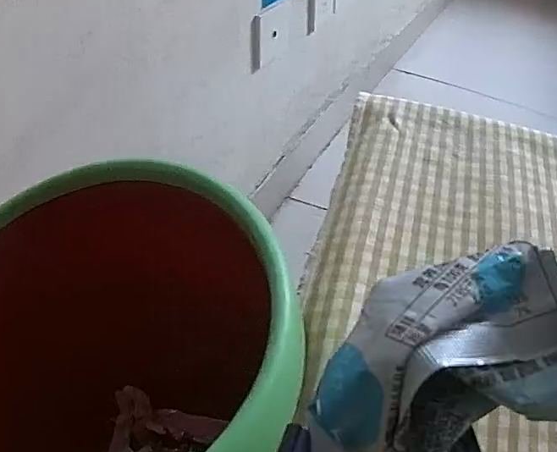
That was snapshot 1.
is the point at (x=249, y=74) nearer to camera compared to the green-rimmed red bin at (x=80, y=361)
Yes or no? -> no
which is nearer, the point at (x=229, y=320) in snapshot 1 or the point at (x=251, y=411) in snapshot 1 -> point at (x=251, y=411) in snapshot 1
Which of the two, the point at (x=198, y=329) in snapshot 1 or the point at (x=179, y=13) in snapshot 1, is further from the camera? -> point at (x=179, y=13) in snapshot 1
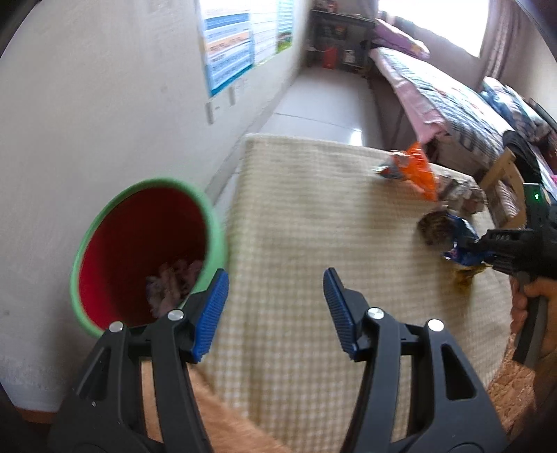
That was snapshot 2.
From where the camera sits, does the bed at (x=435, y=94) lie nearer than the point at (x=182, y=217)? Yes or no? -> no
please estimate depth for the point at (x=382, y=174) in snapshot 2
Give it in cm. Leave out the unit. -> 32.4
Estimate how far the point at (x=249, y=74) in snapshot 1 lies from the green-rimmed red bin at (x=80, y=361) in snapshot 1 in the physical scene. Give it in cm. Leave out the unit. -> 50.0
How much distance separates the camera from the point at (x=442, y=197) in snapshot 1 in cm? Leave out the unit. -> 32.9
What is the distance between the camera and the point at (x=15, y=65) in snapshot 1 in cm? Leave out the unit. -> 38.5
